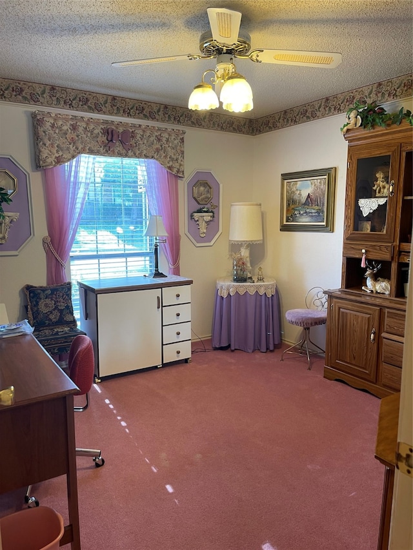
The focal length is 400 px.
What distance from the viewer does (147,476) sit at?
234cm

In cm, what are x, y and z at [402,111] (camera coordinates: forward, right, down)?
(302, 149, -124)

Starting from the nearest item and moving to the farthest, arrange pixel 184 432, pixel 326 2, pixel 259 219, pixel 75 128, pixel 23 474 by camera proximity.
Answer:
pixel 23 474
pixel 326 2
pixel 184 432
pixel 75 128
pixel 259 219

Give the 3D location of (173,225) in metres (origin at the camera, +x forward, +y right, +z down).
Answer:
(4.45, -0.37, -0.55)

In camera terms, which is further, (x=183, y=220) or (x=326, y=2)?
(x=183, y=220)

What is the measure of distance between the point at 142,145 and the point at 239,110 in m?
2.00

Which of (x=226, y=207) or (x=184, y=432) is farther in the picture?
(x=226, y=207)

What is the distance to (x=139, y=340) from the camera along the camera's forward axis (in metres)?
3.83

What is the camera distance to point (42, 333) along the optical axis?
351 cm

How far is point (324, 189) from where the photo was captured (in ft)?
13.6

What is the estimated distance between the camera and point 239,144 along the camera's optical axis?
4.93 meters

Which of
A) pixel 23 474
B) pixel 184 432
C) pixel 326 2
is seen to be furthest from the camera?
pixel 184 432

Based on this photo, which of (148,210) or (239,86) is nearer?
(239,86)

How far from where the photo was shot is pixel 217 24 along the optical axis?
1923mm

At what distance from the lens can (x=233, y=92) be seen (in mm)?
2229

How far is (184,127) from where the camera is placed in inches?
176

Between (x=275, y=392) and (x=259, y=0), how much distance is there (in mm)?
2823

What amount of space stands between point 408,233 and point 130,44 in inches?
97.7

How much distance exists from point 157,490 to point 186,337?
6.52 ft

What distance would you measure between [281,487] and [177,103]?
12.1ft

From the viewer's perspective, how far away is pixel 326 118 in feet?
13.4

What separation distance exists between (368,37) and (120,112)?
243 cm

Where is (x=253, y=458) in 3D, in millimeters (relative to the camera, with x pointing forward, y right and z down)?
(2506, 294, 1156)
